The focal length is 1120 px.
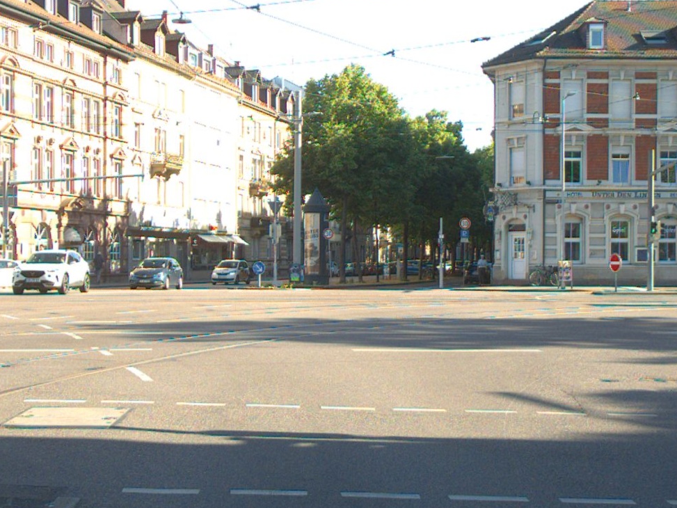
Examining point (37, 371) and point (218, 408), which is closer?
point (218, 408)

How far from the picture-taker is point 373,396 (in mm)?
11499

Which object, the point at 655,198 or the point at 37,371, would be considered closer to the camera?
the point at 37,371

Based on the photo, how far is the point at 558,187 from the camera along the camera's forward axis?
5800 centimetres

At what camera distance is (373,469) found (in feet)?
25.7

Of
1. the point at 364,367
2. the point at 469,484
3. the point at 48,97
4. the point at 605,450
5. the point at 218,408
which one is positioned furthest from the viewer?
the point at 48,97

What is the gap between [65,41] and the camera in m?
67.6

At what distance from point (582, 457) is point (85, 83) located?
214 ft

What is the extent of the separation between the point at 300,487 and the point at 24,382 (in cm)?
577

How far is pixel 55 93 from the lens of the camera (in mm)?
66404

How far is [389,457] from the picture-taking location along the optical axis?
828 centimetres

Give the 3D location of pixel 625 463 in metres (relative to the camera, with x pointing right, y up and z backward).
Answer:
(2.09, -1.46, -8.26)

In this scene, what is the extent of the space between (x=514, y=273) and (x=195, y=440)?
2046 inches

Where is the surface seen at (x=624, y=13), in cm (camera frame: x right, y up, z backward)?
(1572, 1262, -6222)

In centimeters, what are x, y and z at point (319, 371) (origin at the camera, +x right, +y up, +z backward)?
(-24, -137, -1374)

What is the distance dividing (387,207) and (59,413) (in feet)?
231

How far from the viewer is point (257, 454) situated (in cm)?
824

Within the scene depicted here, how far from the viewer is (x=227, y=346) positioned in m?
16.8

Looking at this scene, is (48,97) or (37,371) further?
(48,97)

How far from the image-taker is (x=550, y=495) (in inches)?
282

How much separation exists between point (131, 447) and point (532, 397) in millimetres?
5047

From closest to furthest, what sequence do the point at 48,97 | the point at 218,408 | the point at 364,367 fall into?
the point at 218,408, the point at 364,367, the point at 48,97

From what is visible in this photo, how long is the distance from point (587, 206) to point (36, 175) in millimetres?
31086
